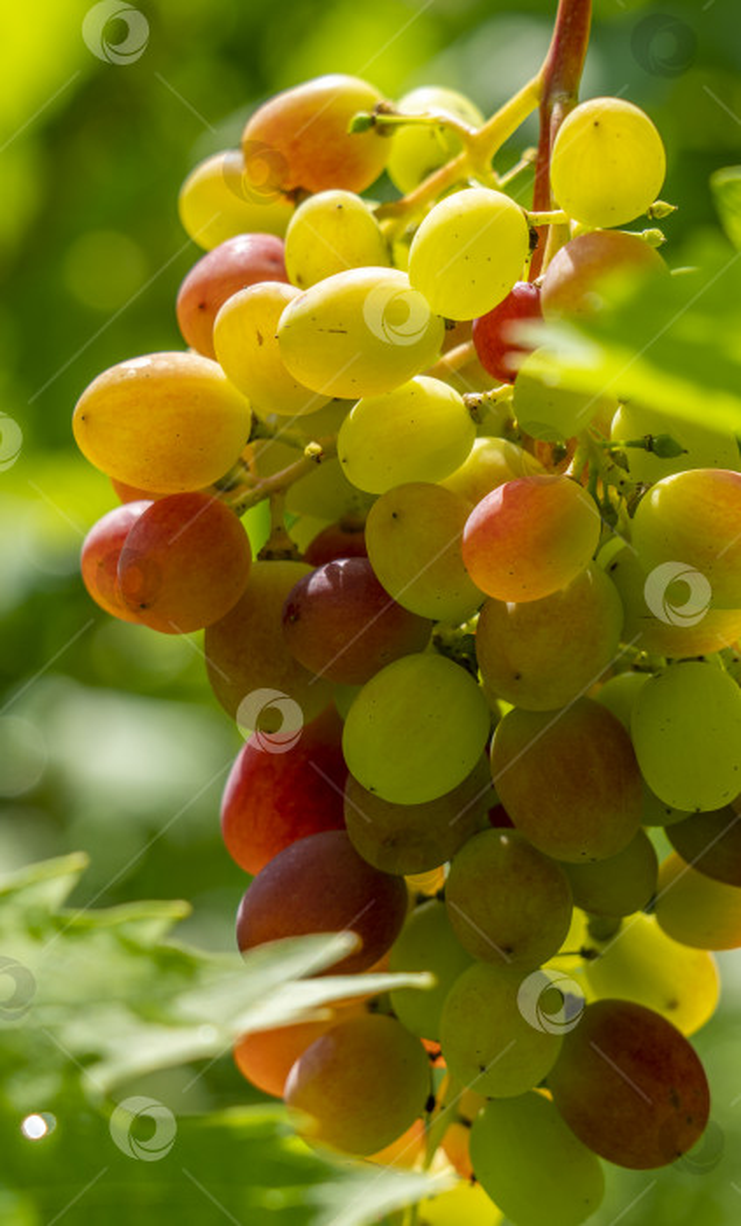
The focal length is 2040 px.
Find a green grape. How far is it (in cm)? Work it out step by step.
Position in the image: (163, 422)
Opposite edges: (72, 422), (249, 422)
Span in pixels = 249 - 72 = 177 px
Real span ≈ 2.4 cm
Distance from the camera = focal length * real span / span in pixels = 2040 * 2.4 / 177 = 27.7 cm
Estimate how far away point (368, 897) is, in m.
0.272
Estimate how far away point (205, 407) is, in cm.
27.7
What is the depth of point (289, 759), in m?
0.289
